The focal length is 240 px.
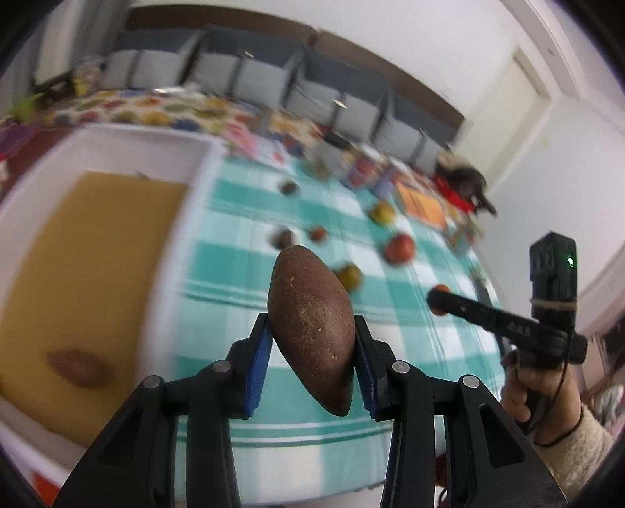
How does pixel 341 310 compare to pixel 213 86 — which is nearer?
pixel 341 310

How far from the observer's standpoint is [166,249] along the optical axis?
0.996 ft

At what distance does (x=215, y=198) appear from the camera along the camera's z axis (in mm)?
416

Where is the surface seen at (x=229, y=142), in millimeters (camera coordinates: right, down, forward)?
(-181, -263, 484)

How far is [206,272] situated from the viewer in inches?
12.39

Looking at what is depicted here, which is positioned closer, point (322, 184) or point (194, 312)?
point (194, 312)

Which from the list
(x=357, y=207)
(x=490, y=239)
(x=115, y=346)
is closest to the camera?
(x=115, y=346)

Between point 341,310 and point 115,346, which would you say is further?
point 115,346

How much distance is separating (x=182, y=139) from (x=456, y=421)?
46.2 cm

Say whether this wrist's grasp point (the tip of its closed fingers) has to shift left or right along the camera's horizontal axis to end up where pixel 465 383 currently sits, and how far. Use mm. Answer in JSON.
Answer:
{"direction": "right", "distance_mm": 54}

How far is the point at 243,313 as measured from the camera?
30.0cm

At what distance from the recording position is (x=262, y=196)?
472mm

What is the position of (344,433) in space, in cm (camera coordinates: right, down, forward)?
(4.3, 21.6, 23.8)

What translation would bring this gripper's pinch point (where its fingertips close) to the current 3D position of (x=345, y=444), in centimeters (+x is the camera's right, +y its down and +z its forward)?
(4.4, 19.3, 9.8)

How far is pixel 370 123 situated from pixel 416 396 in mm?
1542

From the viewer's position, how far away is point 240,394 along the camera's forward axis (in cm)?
6.5

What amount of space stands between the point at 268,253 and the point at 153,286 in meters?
0.185

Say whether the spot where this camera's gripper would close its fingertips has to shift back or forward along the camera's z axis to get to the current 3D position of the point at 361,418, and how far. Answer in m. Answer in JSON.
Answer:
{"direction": "forward", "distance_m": 0.128}

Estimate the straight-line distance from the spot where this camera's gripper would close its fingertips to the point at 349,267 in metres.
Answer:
0.250

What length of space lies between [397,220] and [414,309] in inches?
11.73

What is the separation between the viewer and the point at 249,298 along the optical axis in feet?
1.039

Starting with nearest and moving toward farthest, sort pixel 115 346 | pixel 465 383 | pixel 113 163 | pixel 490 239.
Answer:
pixel 465 383, pixel 115 346, pixel 113 163, pixel 490 239

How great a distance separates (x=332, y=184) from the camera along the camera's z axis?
0.624 meters

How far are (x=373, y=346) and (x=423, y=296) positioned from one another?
1.448ft

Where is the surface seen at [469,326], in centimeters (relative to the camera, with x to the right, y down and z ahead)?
(39.0, 16.6, 47.7)

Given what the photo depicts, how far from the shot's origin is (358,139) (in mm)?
1346

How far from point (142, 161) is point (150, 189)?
59 millimetres
